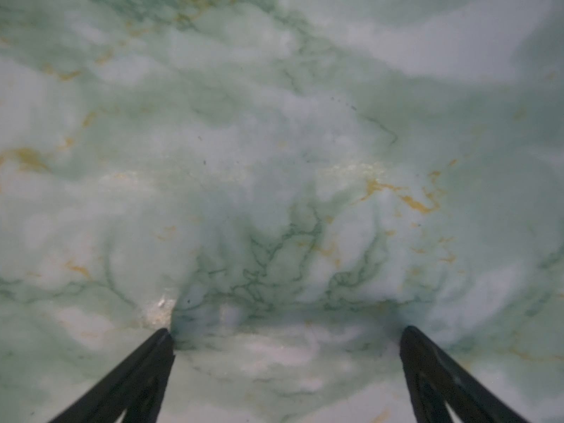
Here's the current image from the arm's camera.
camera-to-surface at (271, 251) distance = 0.092 m
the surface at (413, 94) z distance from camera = 0.079 m
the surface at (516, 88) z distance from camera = 0.078 m
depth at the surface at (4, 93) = 0.082 m
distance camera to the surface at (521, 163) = 0.083 m
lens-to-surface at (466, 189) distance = 0.085 m
